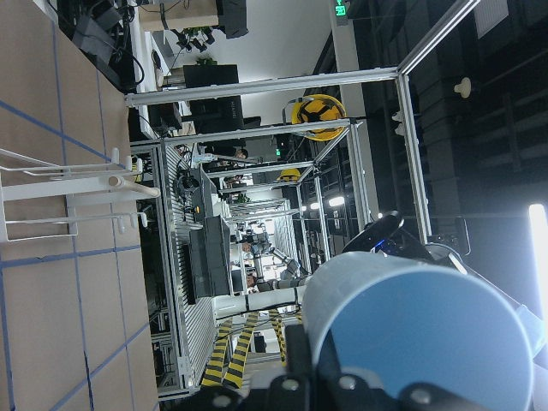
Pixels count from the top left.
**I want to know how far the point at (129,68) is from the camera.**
1260 millimeters

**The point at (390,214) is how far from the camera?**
490 millimeters

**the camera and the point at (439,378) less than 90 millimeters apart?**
nope

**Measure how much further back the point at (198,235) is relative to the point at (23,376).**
1398 millimeters

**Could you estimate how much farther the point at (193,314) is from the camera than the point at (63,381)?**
1345 millimeters

